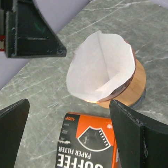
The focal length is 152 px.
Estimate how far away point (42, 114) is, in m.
0.48
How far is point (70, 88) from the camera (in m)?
0.25
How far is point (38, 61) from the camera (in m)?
0.57
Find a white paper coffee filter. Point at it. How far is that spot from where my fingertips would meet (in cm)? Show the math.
Where the fingertips would meet: pixel (69, 102), depth ≈ 14.9 cm
White paper coffee filter: pixel (100, 66), depth ≈ 24.2 cm
Ahead = object depth - fingertip depth = 24.2 - 14.9 = 9.3 cm
Right of the fingertips ≈ 4.7 cm
Down from the fingertips ≈ -4.5 cm
Straight-line distance = √(ahead² + right² + down²) = √(9.3² + 4.7² + (-4.5)²) = 11.4 cm
